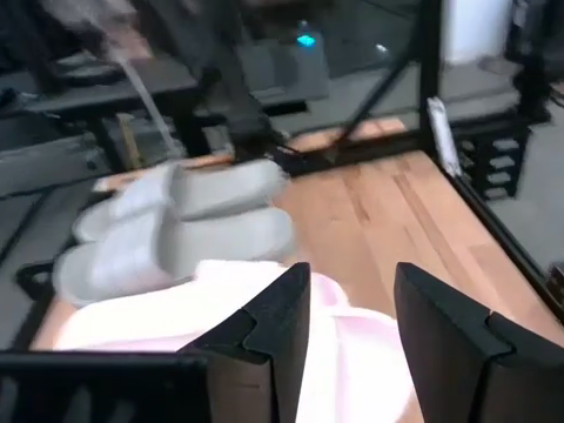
20 centimetres — is the surface at (199, 279) closer than that to the camera? Answer yes or no.
no
Next, the distance between the surface at (199, 279) and the surface at (53, 72).
101.7 centimetres
Need the closer of the surface at (56, 176) and the surface at (22, 225) to the camera.
the surface at (22, 225)
Which is the far one, the surface at (300, 143) or the surface at (138, 280)?
the surface at (300, 143)
Could you figure out which of the surface at (53, 72) and the surface at (91, 319) is farther away?
the surface at (53, 72)
